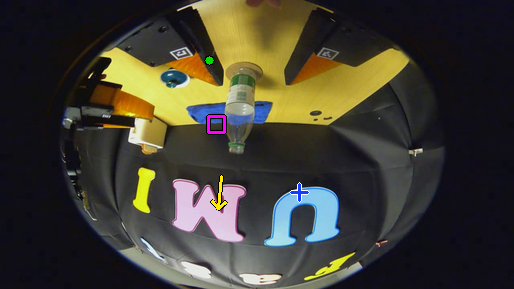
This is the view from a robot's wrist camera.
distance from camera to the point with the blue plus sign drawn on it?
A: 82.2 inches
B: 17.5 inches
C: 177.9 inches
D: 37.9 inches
B: 17.5 inches
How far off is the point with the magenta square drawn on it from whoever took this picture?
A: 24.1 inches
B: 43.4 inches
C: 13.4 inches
A: 24.1 inches
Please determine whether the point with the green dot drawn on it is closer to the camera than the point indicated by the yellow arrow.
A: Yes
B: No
A: Yes
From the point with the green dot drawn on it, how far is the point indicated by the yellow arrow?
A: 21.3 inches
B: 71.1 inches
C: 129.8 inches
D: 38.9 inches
A: 21.3 inches
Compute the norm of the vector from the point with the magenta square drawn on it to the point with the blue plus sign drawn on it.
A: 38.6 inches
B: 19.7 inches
B: 19.7 inches
